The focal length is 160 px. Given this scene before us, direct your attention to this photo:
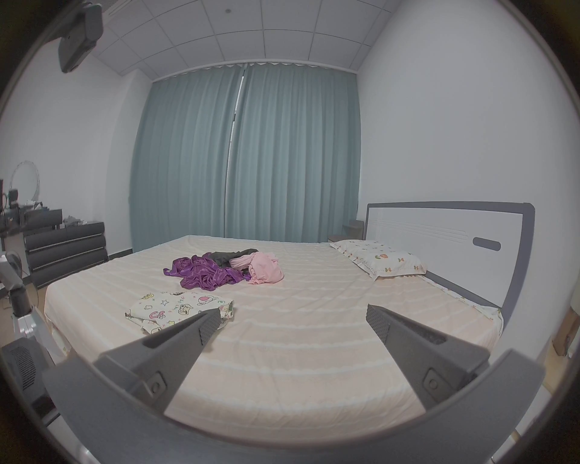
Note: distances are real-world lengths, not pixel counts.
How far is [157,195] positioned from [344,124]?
105.16 inches

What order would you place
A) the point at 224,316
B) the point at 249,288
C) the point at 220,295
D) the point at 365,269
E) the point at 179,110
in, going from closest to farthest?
the point at 224,316
the point at 220,295
the point at 249,288
the point at 365,269
the point at 179,110

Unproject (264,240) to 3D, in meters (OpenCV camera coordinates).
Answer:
(-0.306, 0.095, 1.863)

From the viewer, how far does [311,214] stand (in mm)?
1875

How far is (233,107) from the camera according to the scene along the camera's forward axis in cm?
160.5

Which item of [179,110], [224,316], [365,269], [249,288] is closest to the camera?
[224,316]

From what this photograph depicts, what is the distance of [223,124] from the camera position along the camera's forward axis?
1.63 metres

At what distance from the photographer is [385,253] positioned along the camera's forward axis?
864 millimetres

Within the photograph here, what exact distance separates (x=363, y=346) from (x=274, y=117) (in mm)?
2200

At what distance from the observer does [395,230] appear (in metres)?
1.09

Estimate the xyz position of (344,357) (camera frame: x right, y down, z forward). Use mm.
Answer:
(126, 289, 292)

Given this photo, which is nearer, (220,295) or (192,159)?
(220,295)

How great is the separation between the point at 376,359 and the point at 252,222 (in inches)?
68.71

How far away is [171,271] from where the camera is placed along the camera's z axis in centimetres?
63.0

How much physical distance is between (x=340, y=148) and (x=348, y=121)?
417 mm

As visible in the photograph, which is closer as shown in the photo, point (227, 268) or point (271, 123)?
point (227, 268)

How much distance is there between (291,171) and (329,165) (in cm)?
47.5

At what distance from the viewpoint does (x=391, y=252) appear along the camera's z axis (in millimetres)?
866

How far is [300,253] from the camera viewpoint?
3.865 ft

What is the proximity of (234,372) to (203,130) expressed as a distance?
2.33 meters

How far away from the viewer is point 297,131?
1.70 metres

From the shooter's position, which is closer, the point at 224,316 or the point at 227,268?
the point at 224,316

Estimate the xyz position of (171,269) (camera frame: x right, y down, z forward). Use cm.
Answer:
(-61.7, 19.1, 68.1)
